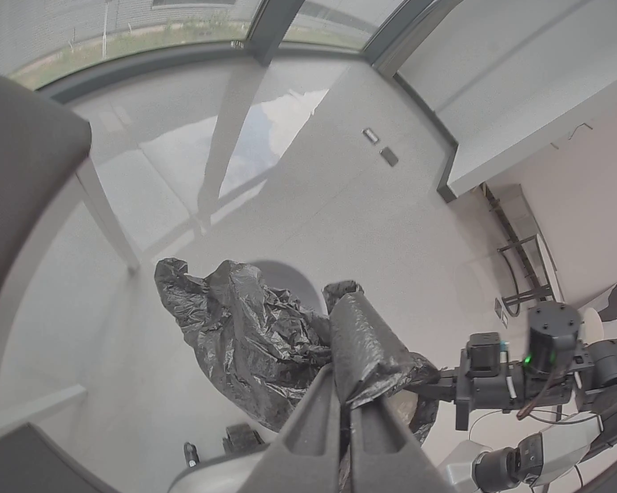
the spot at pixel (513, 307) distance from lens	1608 mm
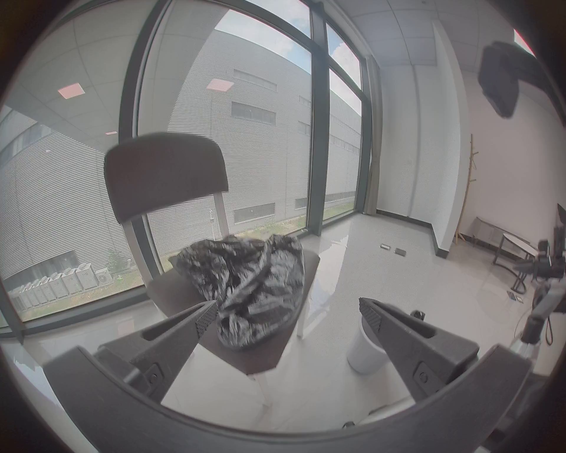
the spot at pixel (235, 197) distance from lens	1046 mm
